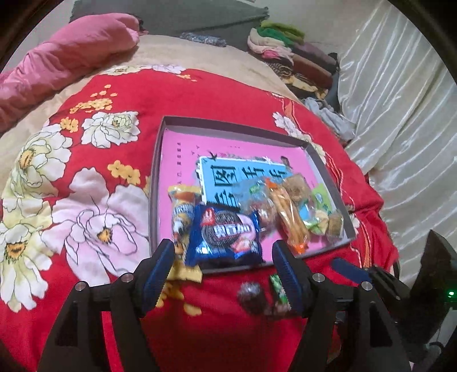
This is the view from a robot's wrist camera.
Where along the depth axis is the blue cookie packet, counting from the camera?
roughly 15.4 centimeters
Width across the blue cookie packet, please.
roughly 6.3 centimeters
